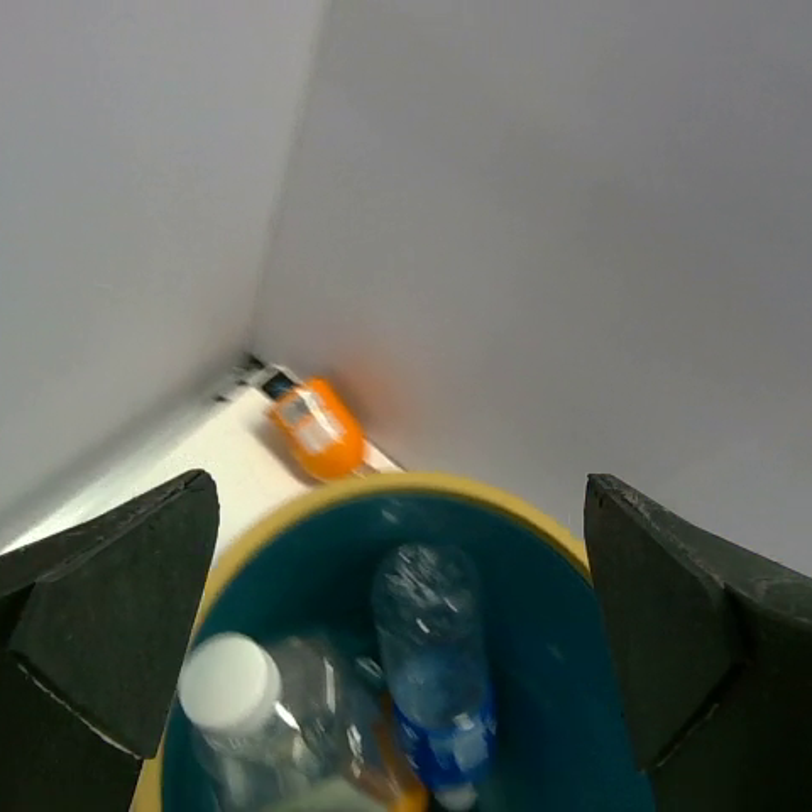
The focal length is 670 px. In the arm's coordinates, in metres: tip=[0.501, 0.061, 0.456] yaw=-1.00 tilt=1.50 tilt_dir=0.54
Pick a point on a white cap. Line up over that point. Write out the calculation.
White cap: at (232, 685)
Spot straight below the gripper: (254, 663)
Gap right in the image ≈ -0.006 m
Gap up in the image ≈ -0.008 m
Image right, in the arm's axes = (cos(yaw), sin(yaw)) = (cos(-1.00), sin(-1.00)) = (0.540, -0.841)
Image up, in the arm's axes = (-sin(yaw), cos(yaw)) = (0.841, 0.540)
Move = gap right × image right + gap up × image up = -0.006 × (0.540, -0.841) + (-0.008) × (0.841, 0.540) = (-0.010, 0.001) m
New position = tip + move = (0.501, 0.061) + (-0.010, 0.001) = (0.491, 0.062) m
Length of the move = √((-0.010)² + 0.001²) = 0.010 m
Lined up to begin with (within 0.02 m)? 0.010 < 0.02, so yes
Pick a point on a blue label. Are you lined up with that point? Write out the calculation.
Blue label: at (445, 750)
Spot straight below the gripper: (254, 663)
Gap right in the image ≈ 0.133 m
Gap up in the image ≈ -0.012 m
Image right, in the arm's axes = (cos(yaw), sin(yaw)) = (cos(-1.00), sin(-1.00)) = (0.540, -0.841)
Image up, in the arm's axes = (-sin(yaw), cos(yaw)) = (0.841, 0.540)
Move = gap right × image right + gap up × image up = 0.133 × (0.540, -0.841) + (-0.012) × (0.841, 0.540) = (0.062, -0.118) m
New position = tip + move = (0.501, 0.061) + (0.062, -0.118) = (0.563, -0.057) m
Length of the move = √(0.062² + (-0.118)²) = 0.133 m
Lined up (within 0.02 m)? 0.133 ≥ 0.02, so no
